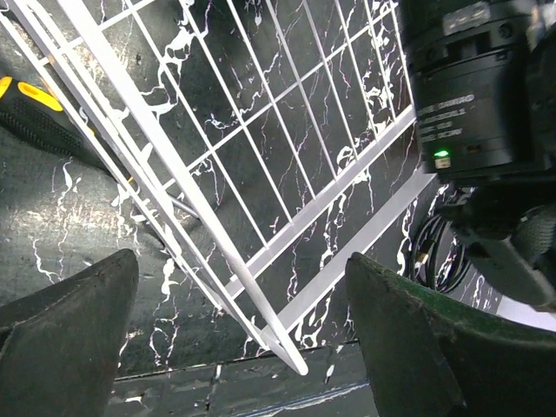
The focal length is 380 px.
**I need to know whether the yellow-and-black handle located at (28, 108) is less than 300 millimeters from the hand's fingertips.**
yes

